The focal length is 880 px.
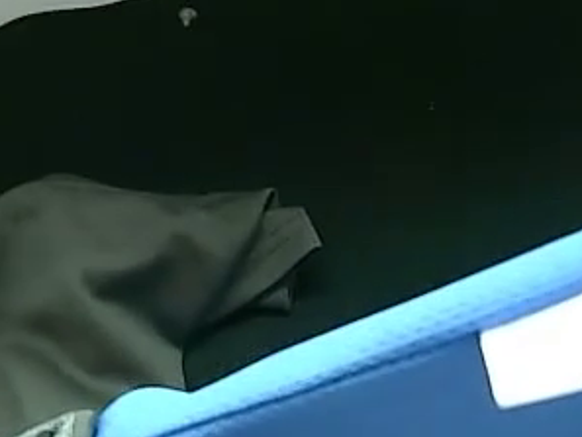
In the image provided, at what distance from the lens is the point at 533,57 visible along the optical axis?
46.0cm

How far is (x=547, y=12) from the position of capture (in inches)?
18.66

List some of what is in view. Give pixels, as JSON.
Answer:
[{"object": "grey shirt", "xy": [10, 338]}]

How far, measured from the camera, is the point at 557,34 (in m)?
0.465

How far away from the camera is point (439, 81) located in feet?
1.527

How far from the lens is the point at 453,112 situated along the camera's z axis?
0.452m

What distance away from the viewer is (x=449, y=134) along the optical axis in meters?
0.445
